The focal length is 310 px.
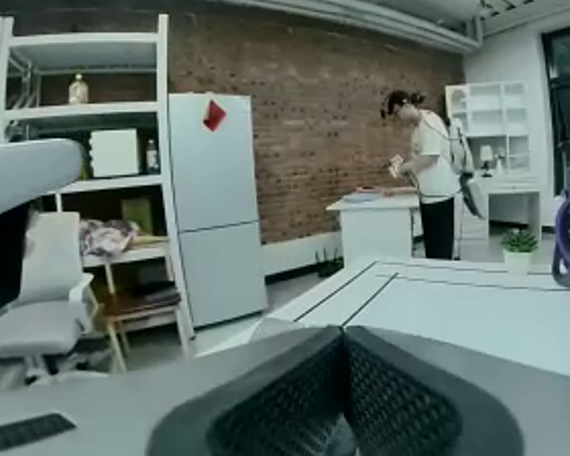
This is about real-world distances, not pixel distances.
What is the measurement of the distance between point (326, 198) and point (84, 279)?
206.5cm

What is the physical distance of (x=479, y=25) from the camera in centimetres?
287.5

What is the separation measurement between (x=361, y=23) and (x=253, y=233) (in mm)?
2337

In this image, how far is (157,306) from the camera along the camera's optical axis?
155.4 cm

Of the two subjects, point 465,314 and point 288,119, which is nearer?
point 465,314

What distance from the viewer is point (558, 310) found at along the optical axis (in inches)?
13.50

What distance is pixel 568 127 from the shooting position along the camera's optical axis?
2.530 metres

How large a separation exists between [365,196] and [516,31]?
3.111 m

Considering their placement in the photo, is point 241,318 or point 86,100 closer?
point 86,100

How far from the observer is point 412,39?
9.916 feet

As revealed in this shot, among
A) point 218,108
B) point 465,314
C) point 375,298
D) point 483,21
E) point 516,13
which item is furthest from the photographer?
point 483,21

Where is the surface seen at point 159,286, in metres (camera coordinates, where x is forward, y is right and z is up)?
(1.776, -0.714, -0.336)

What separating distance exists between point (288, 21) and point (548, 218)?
3.412 metres

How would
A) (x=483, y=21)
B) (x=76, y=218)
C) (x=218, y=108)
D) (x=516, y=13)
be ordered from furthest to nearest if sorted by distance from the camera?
(x=483, y=21) > (x=516, y=13) > (x=218, y=108) > (x=76, y=218)

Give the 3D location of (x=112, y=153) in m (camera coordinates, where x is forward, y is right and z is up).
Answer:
(1.701, -1.007, 0.396)

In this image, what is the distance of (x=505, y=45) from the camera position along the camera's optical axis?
2796 millimetres

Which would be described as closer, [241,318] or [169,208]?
[169,208]

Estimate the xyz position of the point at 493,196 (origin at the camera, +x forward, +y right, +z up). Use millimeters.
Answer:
(3200, 2522, 321)

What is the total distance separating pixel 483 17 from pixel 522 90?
1194mm

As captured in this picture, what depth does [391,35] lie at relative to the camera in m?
2.931

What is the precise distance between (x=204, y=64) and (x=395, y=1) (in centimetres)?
222.2

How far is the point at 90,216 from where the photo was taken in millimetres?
2136

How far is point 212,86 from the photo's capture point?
2.398m
